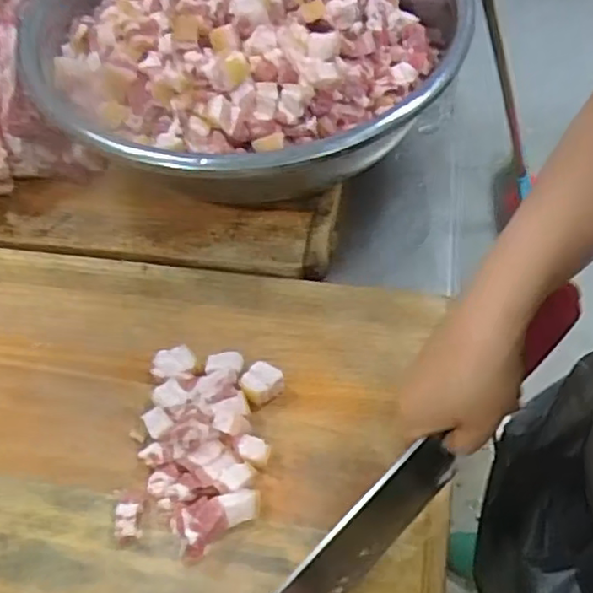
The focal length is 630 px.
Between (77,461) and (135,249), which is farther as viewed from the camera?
(135,249)

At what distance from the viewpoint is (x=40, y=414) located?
0.54 metres

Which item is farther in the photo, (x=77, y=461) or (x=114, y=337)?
(x=114, y=337)

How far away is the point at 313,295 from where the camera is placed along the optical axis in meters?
0.57

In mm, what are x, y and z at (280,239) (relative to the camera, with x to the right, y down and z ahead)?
(-13, -52, 602)

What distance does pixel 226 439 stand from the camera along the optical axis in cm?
49.3

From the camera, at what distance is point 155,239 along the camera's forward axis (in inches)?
24.51

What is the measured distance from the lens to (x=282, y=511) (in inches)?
18.66

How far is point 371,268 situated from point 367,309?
0.233ft

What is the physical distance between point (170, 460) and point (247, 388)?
79 millimetres

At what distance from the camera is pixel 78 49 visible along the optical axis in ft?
2.05

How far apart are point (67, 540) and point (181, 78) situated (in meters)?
0.38

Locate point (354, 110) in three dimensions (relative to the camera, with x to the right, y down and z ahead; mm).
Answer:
(55, -169, 580)

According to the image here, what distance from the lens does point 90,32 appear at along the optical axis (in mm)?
609

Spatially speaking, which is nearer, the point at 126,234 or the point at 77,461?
the point at 77,461

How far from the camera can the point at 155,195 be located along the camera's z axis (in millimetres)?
652

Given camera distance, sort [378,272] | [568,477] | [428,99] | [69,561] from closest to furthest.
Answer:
[568,477], [69,561], [428,99], [378,272]

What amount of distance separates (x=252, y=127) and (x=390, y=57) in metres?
0.17

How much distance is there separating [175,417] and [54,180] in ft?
1.01

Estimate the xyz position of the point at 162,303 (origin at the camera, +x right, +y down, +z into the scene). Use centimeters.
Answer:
(-11.9, 0.7, 58.9)

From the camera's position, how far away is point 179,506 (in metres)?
0.47

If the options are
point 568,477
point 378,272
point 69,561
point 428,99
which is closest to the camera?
point 568,477

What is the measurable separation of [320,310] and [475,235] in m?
1.18
